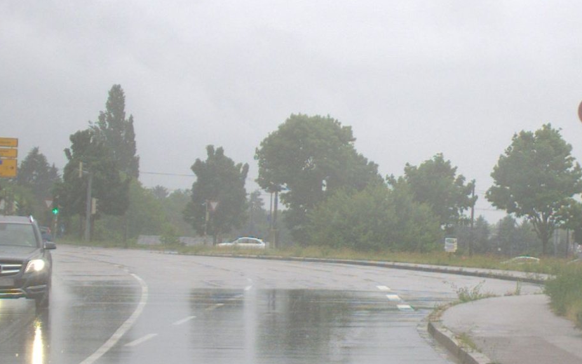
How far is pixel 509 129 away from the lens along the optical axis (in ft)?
129

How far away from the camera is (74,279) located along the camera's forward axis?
129 ft

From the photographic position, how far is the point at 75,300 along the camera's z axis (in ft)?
136

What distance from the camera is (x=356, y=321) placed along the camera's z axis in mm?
39283

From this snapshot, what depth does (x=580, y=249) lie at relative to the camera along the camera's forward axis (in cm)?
3899

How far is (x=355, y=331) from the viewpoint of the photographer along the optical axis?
39.3 metres

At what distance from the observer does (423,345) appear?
128 feet

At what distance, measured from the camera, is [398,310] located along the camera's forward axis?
3938 centimetres

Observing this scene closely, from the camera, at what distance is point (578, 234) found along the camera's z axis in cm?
3913
